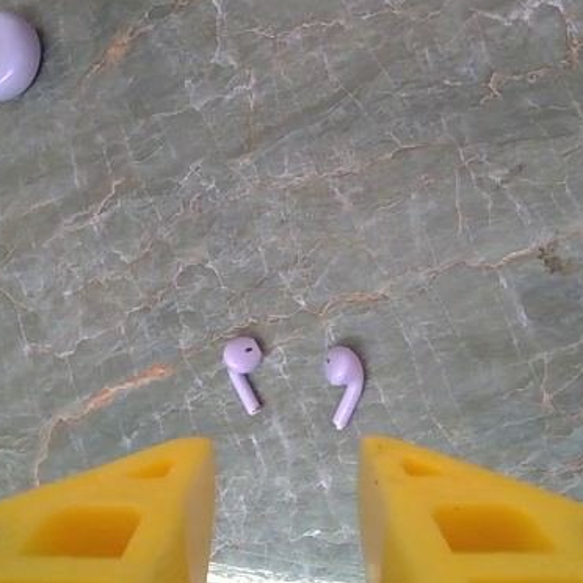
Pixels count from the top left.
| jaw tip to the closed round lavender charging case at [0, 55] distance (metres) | 0.310 |
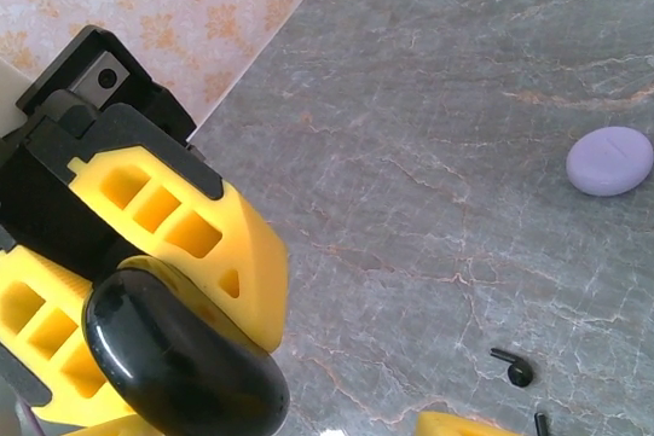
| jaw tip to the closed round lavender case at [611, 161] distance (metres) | 0.321 |
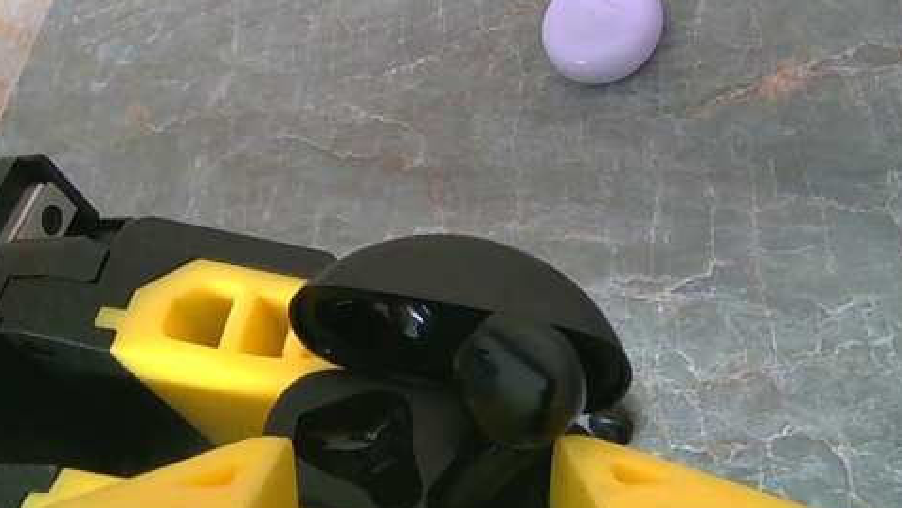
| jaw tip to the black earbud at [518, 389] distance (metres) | 0.018 |
